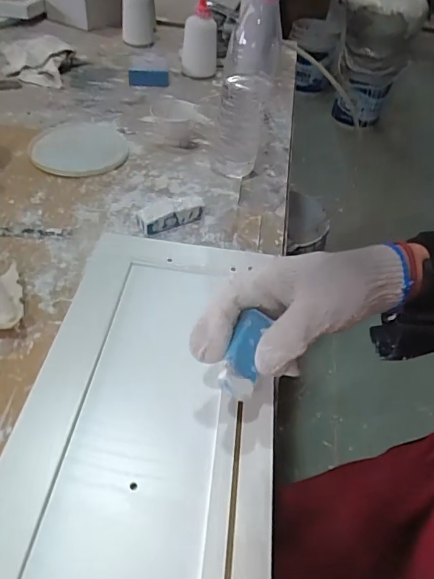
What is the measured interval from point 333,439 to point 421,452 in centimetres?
90.0

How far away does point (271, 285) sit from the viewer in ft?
1.016

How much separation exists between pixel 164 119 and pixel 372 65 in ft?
7.099

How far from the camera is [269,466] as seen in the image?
310mm

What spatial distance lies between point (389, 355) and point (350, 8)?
2.303m

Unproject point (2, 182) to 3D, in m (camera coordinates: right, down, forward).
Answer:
(-0.257, -0.129, 0.548)

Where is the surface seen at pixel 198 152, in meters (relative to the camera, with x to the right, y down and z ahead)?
(-0.026, -0.192, 0.648)

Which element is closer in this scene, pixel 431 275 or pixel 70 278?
pixel 431 275

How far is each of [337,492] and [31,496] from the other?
23.9 cm

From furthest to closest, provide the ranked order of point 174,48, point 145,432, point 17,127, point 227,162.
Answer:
point 174,48
point 17,127
point 227,162
point 145,432

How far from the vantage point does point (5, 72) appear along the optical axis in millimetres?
787

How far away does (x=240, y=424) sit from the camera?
0.332 meters

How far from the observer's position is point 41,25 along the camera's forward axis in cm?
98.3

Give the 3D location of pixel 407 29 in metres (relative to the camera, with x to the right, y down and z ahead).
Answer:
(0.874, -1.194, 2.143)

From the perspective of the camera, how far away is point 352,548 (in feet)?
1.086

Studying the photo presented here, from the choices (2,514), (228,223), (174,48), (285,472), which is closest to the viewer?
(2,514)

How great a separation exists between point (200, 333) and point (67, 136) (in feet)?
1.455

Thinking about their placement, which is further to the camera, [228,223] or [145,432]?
[228,223]

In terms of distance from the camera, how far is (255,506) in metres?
0.295

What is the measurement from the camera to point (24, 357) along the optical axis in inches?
14.61

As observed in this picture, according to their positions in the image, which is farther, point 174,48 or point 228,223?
point 174,48

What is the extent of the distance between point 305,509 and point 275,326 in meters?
0.174

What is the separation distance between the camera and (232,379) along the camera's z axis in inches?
11.73
